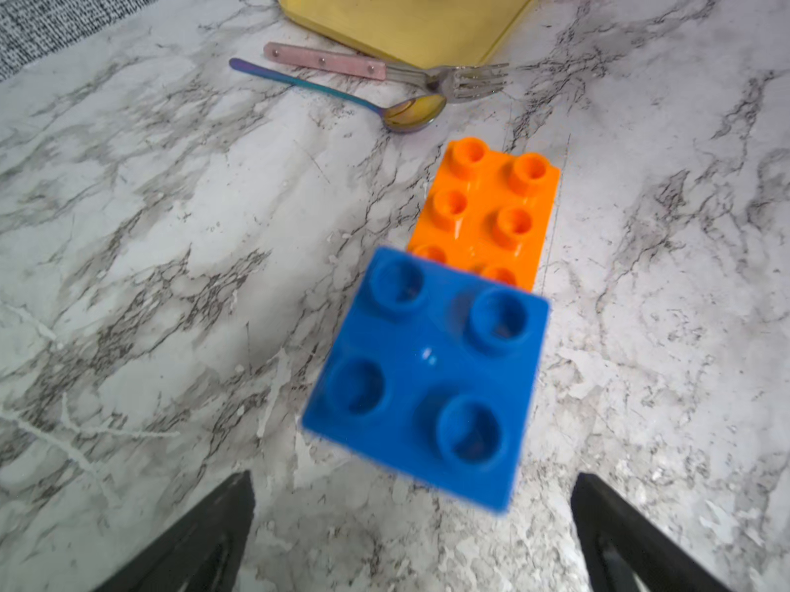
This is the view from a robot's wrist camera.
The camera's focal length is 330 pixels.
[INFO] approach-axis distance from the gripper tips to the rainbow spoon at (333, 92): 24.4 cm.
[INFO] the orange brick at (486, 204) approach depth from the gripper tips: 1.8 cm.
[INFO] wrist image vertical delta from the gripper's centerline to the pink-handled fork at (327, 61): Up by 13.1 cm.
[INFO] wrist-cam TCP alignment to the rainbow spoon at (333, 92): Left by 5.8 cm, up by 10.9 cm.
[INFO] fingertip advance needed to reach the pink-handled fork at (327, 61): 26.4 cm.
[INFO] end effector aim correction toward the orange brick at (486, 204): Right by 1.9 cm, up by 7.2 cm.
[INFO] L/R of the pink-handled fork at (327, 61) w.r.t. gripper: Left.
